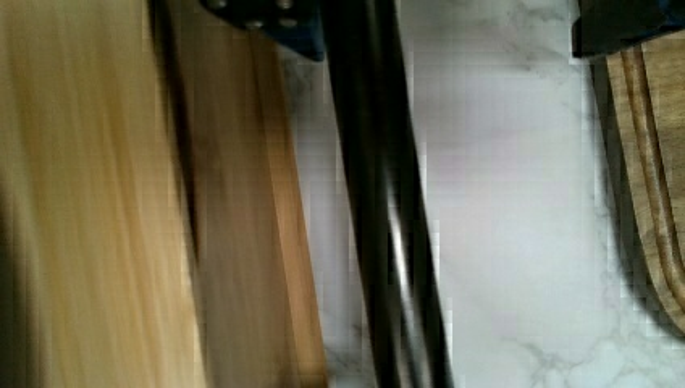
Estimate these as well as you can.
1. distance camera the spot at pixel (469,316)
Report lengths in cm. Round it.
22cm
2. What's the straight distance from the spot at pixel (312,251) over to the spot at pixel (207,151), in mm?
106mm
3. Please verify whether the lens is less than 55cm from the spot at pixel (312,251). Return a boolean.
True
